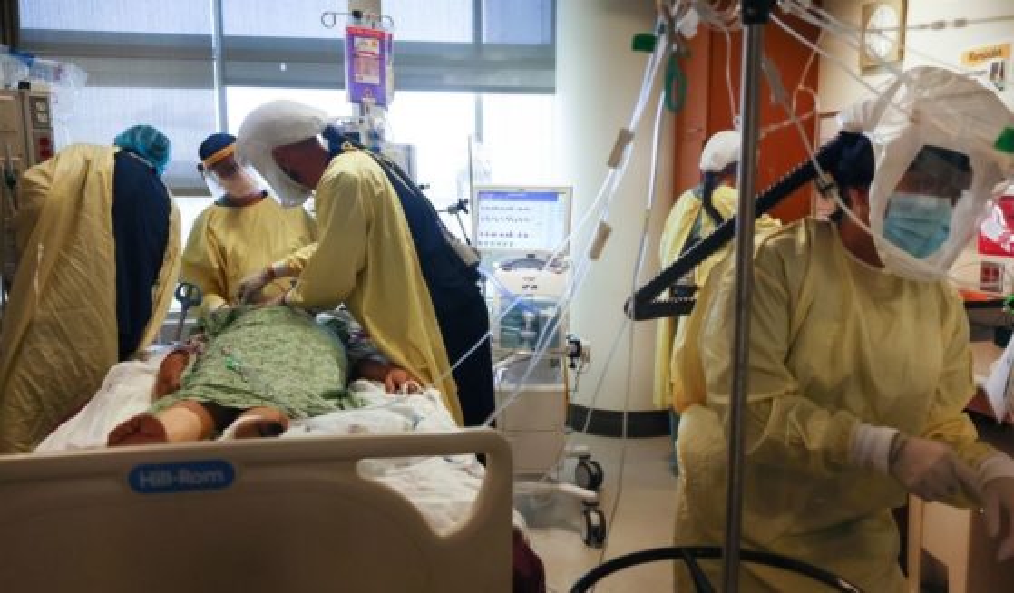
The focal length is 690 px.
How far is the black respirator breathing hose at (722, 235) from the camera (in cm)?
100.6
